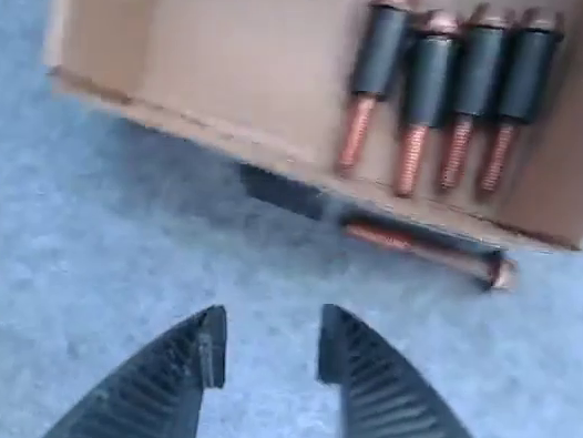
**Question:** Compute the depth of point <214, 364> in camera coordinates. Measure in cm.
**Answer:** 10.7

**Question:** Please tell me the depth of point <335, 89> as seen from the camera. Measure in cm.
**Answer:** 22.5

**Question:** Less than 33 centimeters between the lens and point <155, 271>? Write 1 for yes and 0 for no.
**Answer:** 1

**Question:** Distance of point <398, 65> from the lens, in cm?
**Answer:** 21.1

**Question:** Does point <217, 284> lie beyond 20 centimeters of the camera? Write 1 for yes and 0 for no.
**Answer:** 1

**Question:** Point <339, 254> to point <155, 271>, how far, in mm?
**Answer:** 88

